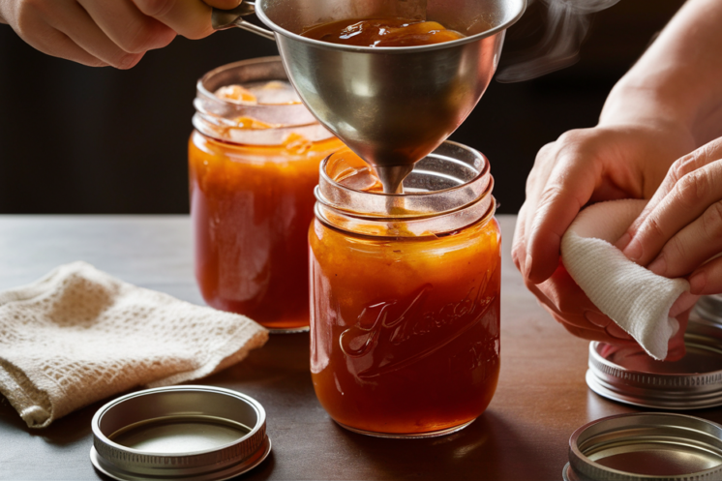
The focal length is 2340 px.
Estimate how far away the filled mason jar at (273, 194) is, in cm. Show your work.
Endpoints: (278, 55), (230, 311)
Physical span ≈ 12.3 cm
Apparent span = √((278 − 230)² + (311 − 55)²) = 260 px
Depth = focal length × physical span ÷ apparent span = 2340 × 12.3 ÷ 260 = 110.7 cm
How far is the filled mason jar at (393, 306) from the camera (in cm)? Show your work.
Endpoints: (445, 140), (445, 435)
Physical span ≈ 12.5 cm
Apparent span = 435 − 140 = 295 px
Depth = focal length × physical span ÷ apparent span = 2340 × 12.5 ÷ 295 = 99.2 cm
